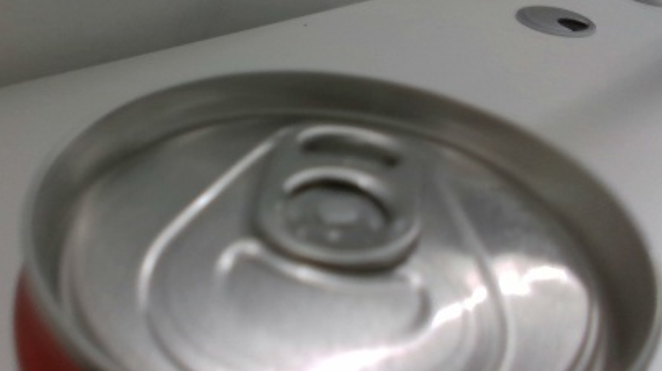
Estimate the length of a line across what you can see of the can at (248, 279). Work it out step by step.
Physical size ≈ 20.3 cm
Opposite edges: (20, 279), (656, 279)
Size in pixels = 656 - 20 = 636 px
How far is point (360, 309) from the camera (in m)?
0.21
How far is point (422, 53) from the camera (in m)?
0.46
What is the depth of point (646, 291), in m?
0.25
